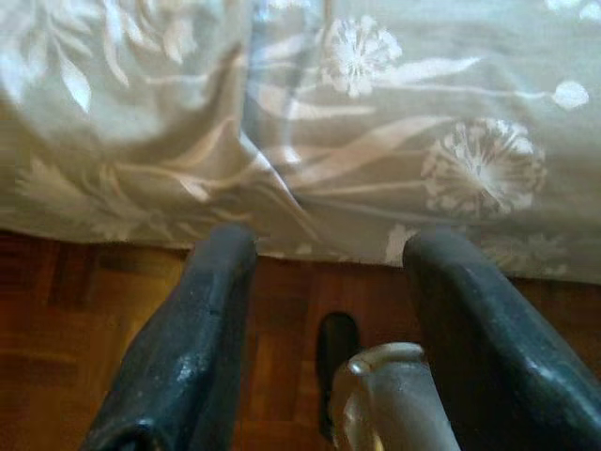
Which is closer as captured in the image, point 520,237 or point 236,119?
point 236,119

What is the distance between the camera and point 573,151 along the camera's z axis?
0.24 meters

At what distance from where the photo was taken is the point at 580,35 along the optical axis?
0.25 meters

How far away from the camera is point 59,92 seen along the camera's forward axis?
9.54 inches

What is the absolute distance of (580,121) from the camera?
0.798 feet

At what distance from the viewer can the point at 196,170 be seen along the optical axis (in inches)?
9.99

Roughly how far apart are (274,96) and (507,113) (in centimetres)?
15.4

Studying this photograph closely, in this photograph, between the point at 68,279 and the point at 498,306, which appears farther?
the point at 68,279

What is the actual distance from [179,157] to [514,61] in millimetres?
232

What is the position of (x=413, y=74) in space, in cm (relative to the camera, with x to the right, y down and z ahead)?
(7.4, -10.0, 24.6)

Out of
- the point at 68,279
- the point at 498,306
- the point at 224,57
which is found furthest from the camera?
the point at 68,279

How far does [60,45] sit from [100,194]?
0.329 feet

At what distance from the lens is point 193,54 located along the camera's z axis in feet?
0.78

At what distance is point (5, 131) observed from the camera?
25.0 centimetres

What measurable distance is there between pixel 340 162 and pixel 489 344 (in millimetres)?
204

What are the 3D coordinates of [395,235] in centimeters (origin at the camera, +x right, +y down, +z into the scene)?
(7.9, 0.8, 31.5)

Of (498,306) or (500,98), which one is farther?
(500,98)

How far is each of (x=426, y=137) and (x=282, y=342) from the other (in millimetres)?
509

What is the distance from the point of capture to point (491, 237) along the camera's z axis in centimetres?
29.8

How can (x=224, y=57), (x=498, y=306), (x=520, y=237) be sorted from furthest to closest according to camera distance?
(x=520, y=237) > (x=224, y=57) > (x=498, y=306)

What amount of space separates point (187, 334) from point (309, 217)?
22.5 centimetres

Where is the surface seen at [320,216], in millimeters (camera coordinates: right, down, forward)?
(14, -7, 282)

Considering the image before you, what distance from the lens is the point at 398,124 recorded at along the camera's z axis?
0.25 metres
